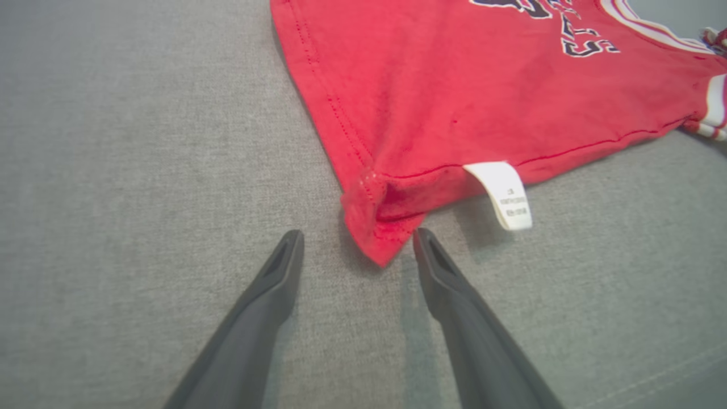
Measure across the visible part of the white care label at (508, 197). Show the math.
True span ~ 3.0 cm
Opposite edges: (485, 162), (528, 228)
Span in pixels = sqrt((528 - 485)**2 + (228 - 162)**2) = 79 px
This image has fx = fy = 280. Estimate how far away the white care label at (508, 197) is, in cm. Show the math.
Depth = focal length * true span / span in pixels = 280 * 3.0 / 79 = 10.6 cm
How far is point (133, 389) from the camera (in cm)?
8.2
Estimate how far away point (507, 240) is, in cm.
12.4
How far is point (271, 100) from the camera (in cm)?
14.4
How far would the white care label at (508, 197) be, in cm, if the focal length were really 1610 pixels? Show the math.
Depth = focal length * true span / span in pixels = 1610 * 3.0 / 79 = 61.1 cm
